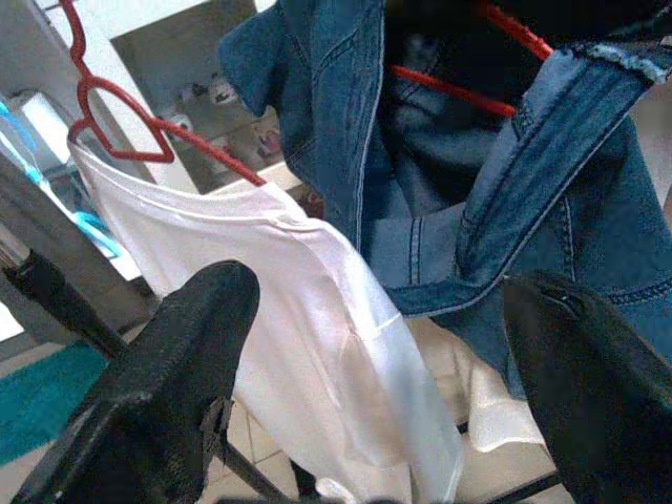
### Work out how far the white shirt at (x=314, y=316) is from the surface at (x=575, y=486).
Around 8.0in.

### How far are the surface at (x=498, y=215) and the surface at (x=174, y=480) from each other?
Around 8.5in.

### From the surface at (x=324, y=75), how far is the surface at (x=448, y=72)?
Around 3.7in.

